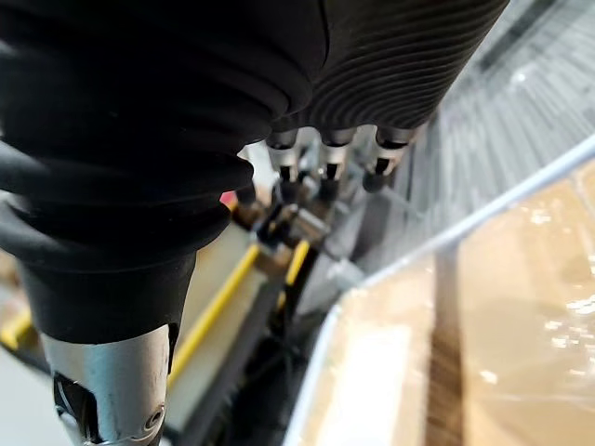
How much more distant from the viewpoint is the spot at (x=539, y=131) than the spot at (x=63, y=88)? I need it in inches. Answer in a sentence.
It's 34.0 in deeper.

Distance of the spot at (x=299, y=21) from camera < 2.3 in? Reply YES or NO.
YES.

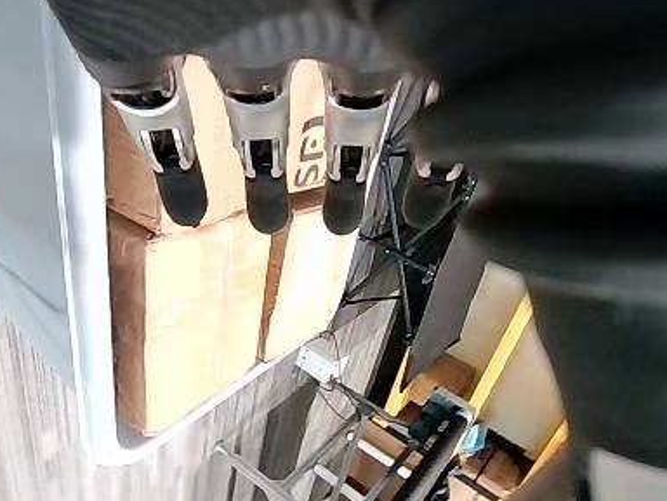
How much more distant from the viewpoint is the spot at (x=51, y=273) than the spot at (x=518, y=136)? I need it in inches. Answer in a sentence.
It's 13.2 in deeper.

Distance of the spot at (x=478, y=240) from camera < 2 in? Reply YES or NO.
NO.

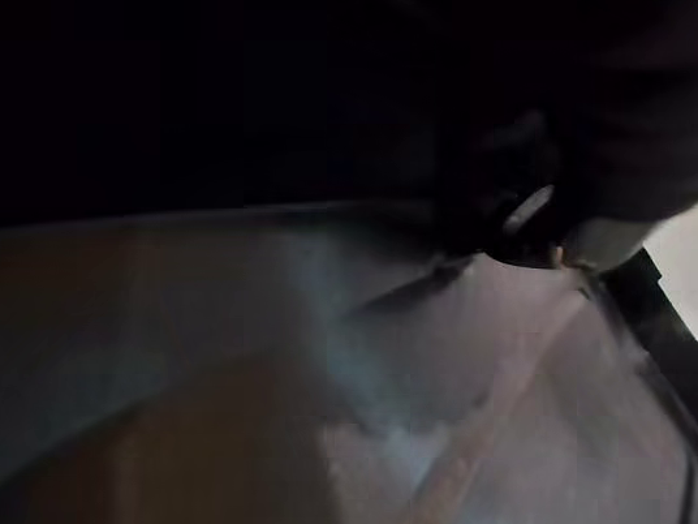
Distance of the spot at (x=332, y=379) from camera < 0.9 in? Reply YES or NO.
NO.

